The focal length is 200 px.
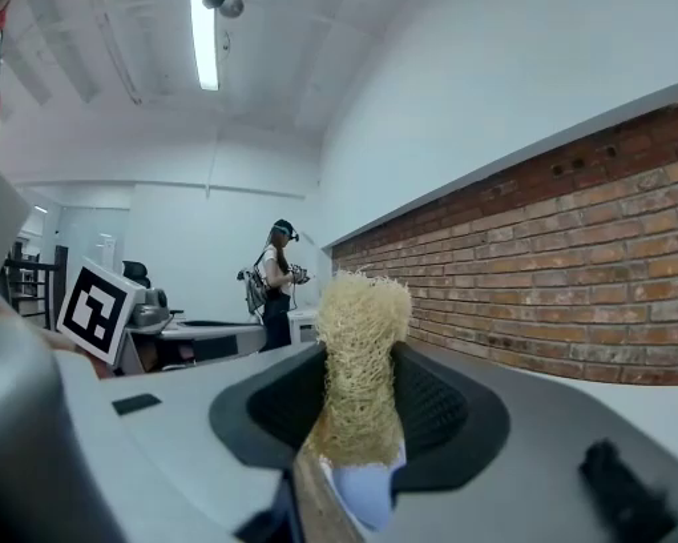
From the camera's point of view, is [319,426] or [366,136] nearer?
[319,426]

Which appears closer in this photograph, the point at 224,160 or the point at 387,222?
the point at 387,222

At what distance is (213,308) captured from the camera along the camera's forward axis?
88.84 inches

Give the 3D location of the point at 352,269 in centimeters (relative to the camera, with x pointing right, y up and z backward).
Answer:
(13.6, 1.7, -197.2)

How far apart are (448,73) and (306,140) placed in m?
2.510

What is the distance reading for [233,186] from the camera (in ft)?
7.535

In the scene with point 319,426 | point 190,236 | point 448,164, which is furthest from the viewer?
point 190,236

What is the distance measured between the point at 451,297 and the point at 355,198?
3.519 feet

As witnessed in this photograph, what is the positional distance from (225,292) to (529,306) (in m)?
2.701

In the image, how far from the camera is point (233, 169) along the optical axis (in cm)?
228.3

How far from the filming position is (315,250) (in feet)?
8.582

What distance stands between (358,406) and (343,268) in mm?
2105

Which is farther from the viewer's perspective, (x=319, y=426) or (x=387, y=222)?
(x=387, y=222)

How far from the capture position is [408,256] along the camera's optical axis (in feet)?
3.836

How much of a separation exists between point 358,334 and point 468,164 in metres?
0.809

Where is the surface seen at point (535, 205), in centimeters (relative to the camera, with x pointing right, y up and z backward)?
(67.7, 20.9, -48.5)

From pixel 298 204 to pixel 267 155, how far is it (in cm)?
82.4

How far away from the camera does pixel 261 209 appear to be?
2.455 metres

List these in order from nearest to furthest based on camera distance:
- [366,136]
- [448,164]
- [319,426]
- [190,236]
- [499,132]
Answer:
[319,426]
[499,132]
[448,164]
[366,136]
[190,236]

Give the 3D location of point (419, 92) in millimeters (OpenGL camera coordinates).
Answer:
(418, 955, -776)

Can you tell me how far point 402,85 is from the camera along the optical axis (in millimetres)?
899

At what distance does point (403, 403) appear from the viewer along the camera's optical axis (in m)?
0.096

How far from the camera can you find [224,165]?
7.320 ft
